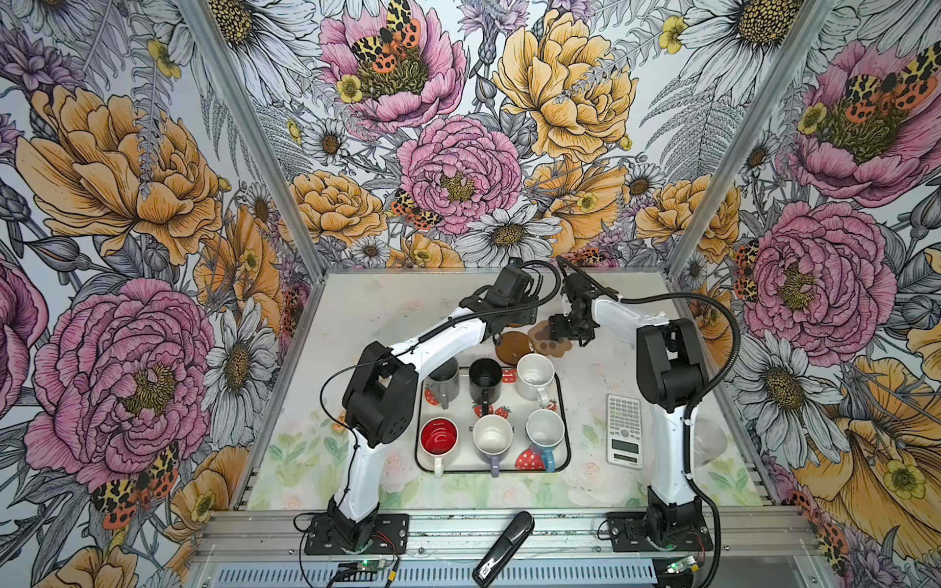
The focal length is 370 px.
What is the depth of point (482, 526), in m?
0.785
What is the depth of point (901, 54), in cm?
60.4
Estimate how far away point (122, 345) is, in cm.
58.9
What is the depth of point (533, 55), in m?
0.821
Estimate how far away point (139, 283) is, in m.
0.619
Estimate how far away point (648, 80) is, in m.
0.853
